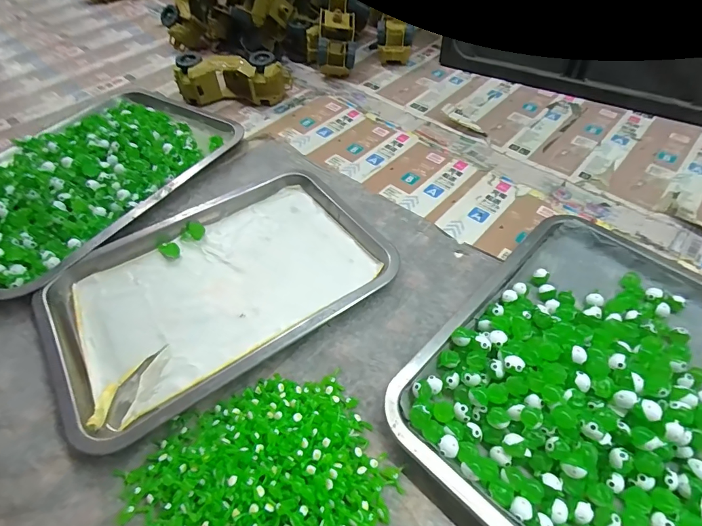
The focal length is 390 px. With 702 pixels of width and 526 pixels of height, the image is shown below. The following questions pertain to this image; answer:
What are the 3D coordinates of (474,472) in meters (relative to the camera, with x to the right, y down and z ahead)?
(0.084, 0.143, 0.269)

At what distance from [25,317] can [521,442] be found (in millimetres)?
445

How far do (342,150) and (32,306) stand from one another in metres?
0.388

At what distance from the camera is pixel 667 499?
0.858 ft

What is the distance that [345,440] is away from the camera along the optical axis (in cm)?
29.0

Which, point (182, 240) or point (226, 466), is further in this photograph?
point (182, 240)

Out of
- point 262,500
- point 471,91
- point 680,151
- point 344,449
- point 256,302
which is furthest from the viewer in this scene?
point 471,91

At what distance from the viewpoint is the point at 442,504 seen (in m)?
0.276

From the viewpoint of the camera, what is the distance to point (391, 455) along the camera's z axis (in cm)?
29.6

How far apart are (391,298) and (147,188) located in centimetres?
32.1

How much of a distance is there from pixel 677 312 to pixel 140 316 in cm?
50.2

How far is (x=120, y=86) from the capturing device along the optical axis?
66.7 centimetres

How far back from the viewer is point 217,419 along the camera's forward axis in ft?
1.013

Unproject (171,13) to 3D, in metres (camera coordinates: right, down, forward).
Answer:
(-0.318, -0.441, 0.696)

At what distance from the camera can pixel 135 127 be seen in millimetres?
525

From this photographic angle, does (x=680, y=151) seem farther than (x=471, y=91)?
No

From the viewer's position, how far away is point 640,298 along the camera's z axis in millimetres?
365

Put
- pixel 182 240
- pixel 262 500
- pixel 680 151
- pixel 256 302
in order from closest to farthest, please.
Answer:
1. pixel 262 500
2. pixel 256 302
3. pixel 182 240
4. pixel 680 151

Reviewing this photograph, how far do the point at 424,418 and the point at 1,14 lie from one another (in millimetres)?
1221

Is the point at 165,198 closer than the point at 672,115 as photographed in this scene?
Yes

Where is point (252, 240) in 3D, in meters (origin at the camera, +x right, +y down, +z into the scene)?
(-0.109, -0.025, 0.436)

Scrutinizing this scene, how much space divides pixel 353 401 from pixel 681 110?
2.008ft

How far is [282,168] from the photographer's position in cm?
50.9
